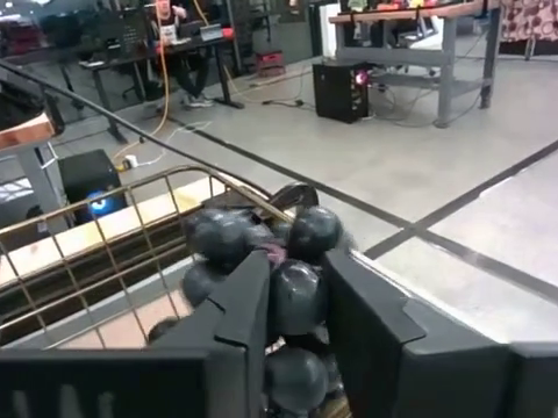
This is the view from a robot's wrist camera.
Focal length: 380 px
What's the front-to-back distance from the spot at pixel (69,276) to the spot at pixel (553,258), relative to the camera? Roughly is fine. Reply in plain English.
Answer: Something like 4 ft.
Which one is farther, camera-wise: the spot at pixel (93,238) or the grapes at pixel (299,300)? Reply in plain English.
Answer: My answer is the spot at pixel (93,238).
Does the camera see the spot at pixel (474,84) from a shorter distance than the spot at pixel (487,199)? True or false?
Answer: False
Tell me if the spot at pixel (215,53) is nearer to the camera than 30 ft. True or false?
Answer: True
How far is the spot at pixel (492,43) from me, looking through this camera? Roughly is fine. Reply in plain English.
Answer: The spot at pixel (492,43) sits about 9 ft away.
